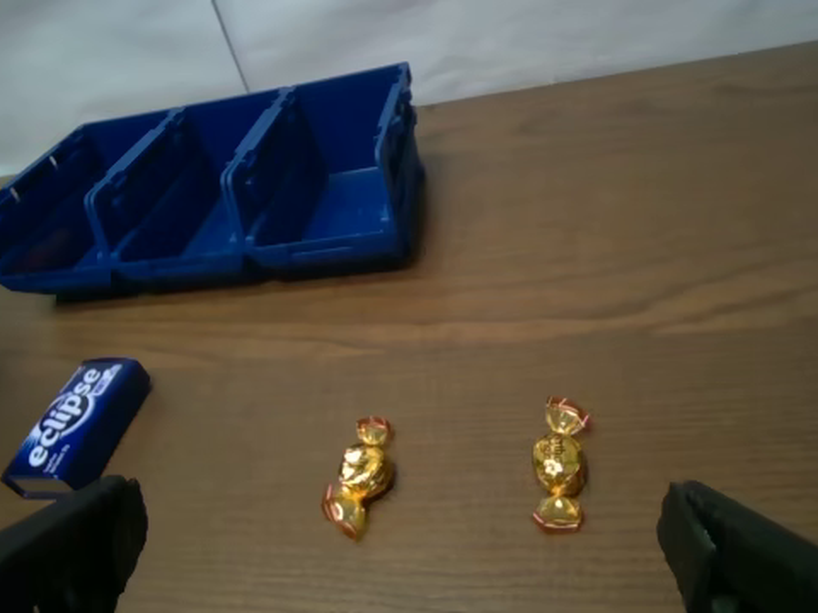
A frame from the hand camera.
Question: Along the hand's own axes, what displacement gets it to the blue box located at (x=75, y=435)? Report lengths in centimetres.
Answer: left by 17.1, down by 11.4 and forward by 14.1

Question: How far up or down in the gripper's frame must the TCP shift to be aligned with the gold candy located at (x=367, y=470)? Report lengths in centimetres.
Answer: down by 10.1

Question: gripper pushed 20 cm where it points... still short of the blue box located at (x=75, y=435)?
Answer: No.

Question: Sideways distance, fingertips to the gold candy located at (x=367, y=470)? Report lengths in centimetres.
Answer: left by 2.0

